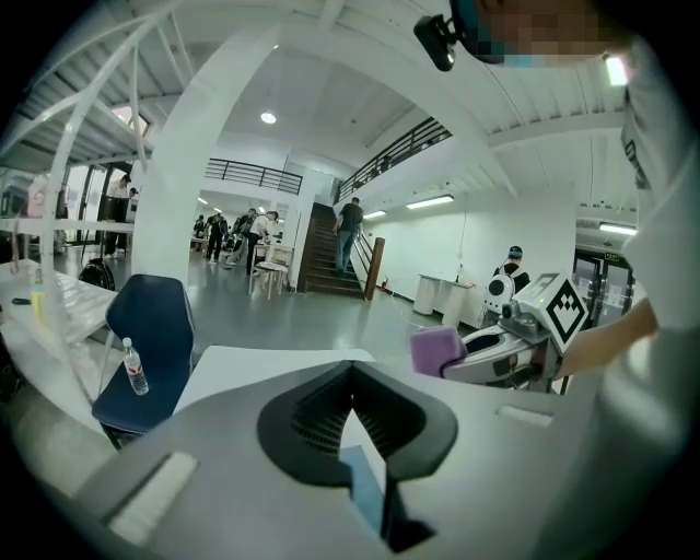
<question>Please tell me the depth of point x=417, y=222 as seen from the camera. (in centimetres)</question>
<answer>369.3cm</answer>
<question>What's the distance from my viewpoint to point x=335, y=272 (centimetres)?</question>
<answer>347.5cm</answer>
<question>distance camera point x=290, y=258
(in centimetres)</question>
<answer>289.2cm</answer>
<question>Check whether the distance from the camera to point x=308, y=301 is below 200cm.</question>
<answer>no</answer>
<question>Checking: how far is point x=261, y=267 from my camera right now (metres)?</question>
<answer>1.982m</answer>
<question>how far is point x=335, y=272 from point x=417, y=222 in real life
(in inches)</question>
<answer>90.1in</answer>
